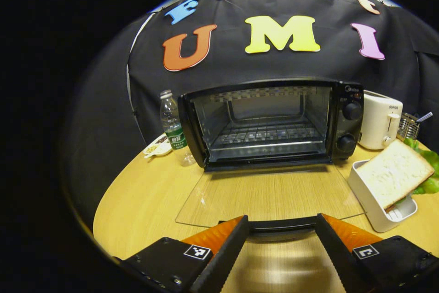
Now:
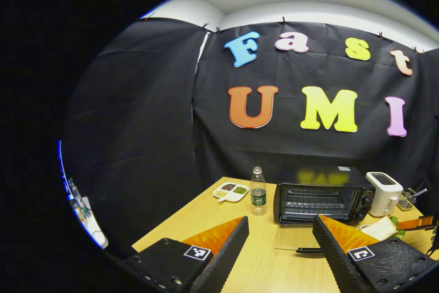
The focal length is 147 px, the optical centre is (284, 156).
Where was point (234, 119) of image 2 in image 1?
[169, 65]
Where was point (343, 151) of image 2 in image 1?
[306, 71]
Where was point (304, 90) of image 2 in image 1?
[248, 20]
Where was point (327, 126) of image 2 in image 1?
[280, 47]
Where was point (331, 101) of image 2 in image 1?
[282, 25]
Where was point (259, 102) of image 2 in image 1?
[195, 42]
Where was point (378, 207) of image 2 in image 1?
[371, 133]
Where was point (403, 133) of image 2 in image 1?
[381, 56]
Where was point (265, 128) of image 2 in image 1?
[204, 63]
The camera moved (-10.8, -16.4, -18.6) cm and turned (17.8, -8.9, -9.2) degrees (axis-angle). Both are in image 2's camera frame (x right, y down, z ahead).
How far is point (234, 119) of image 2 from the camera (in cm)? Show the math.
In image 1: (169, 65)
Lens distortion: too large to triangulate
Depth ≈ 81.9 cm
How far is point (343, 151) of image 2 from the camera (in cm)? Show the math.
In image 1: (306, 71)
Lens distortion: too large to triangulate
Depth ≈ 80.0 cm
